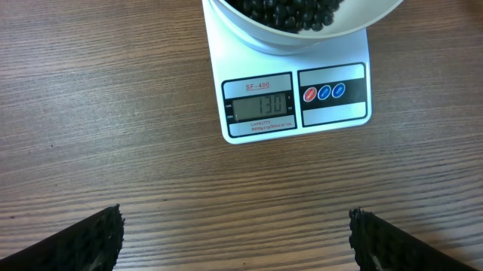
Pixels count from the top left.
Within 30 millimeters, is the end effector aimed at the grey display near <259, 107>?
Yes
Please report the distance between the lens and the grey display near <259, 107>. (in millimetres)
237 millimeters
